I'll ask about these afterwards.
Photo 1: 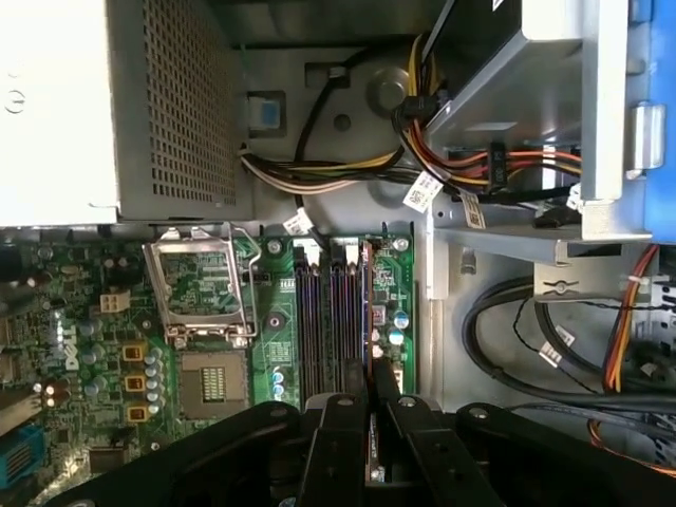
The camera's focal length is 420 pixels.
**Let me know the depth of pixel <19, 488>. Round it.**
The picture puts pixel <19, 488> at a depth of 24 centimetres.

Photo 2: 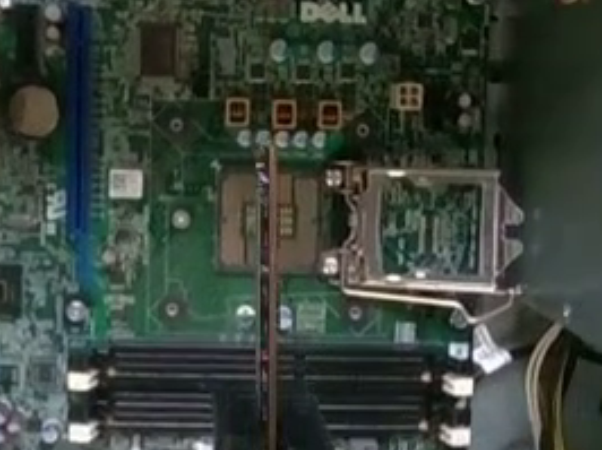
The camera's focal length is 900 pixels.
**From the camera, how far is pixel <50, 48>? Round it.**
From the lens, pixel <50, 48> is about 34 centimetres away.

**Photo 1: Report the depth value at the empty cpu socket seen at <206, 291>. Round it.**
The depth at the empty cpu socket seen at <206, 291> is 24 centimetres.

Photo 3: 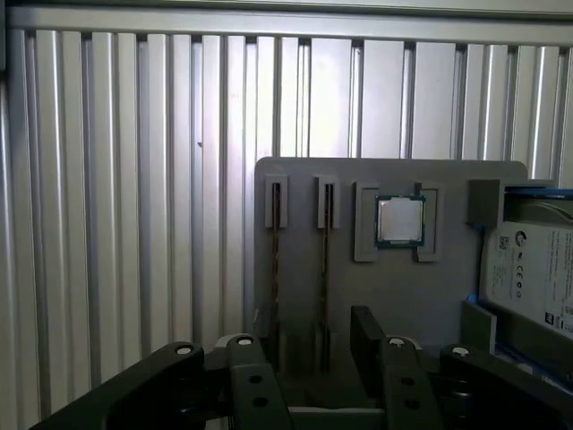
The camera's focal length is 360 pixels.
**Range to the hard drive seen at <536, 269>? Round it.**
The hard drive seen at <536, 269> appears at a camera distance of 21 centimetres.

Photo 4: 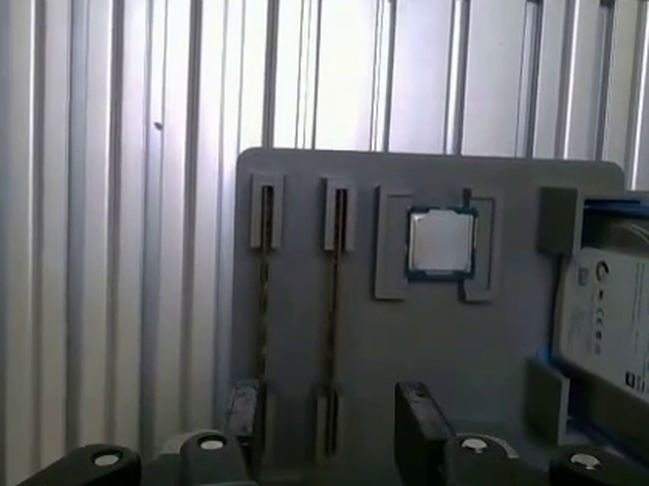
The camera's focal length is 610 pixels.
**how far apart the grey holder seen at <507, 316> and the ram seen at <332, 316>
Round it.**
The distance separating the grey holder seen at <507, 316> and the ram seen at <332, 316> is roughly 9 centimetres.

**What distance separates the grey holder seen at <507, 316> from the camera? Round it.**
The distance between the lens and the grey holder seen at <507, 316> is 34 centimetres.

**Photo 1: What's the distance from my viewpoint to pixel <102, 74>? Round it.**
The camera's distance to pixel <102, 74> comes out to 9 centimetres.

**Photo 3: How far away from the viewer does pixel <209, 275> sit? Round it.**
The depth at pixel <209, 275> is 27 centimetres.

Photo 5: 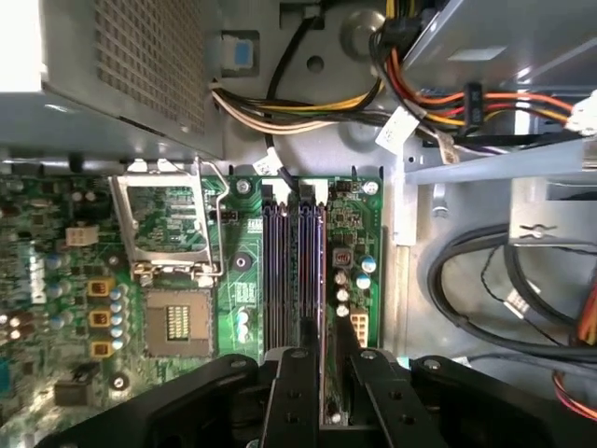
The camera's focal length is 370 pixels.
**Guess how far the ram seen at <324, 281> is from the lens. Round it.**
The picture puts the ram seen at <324, 281> at a depth of 20 centimetres.

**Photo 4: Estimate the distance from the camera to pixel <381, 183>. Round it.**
From where the picture was taken, pixel <381, 183> is about 32 centimetres away.

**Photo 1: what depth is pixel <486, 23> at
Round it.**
Pixel <486, 23> appears at a camera distance of 11 centimetres.

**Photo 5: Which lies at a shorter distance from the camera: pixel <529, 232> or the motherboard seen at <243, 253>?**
Checking pixel <529, 232> against the motherboard seen at <243, 253>, the one with less depth is pixel <529, 232>.

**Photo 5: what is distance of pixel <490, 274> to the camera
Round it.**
Pixel <490, 274> is at a depth of 23 centimetres.

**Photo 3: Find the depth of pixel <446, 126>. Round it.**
Pixel <446, 126> lies at roughly 27 centimetres from the camera.

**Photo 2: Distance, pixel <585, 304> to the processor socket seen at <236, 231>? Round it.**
The distance from pixel <585, 304> to the processor socket seen at <236, 231> is 13 centimetres.

